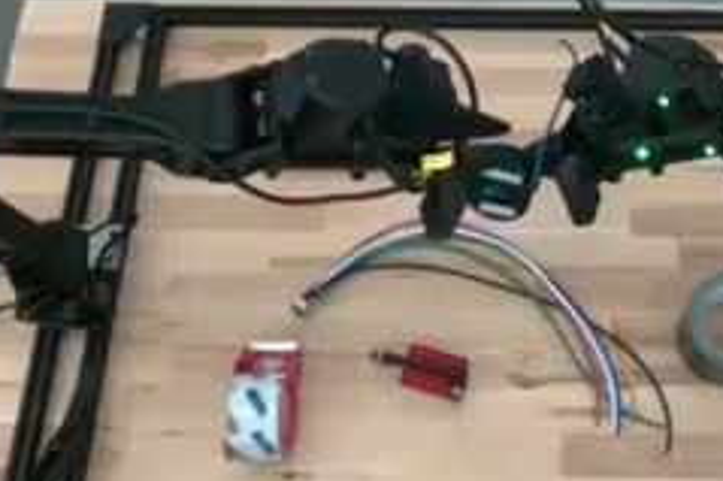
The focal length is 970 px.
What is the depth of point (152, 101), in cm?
72.8
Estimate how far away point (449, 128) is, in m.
0.855
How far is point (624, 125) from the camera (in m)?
0.854
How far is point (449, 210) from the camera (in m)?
0.757
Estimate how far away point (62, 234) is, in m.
0.919
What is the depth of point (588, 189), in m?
0.826
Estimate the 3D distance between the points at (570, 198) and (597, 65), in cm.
12.4
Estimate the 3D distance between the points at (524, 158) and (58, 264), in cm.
45.1
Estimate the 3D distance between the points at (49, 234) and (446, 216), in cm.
41.2
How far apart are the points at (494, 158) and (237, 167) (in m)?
0.219
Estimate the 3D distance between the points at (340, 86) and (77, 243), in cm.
40.2
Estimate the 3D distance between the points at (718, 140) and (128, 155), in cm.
46.8
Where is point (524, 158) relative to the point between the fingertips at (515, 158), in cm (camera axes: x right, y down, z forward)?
0.8, 0.0, -1.5
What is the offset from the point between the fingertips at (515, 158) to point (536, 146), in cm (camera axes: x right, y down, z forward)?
2.0, -1.1, -1.4
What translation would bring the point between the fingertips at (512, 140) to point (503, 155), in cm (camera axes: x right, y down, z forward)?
-0.8, 1.4, -2.4
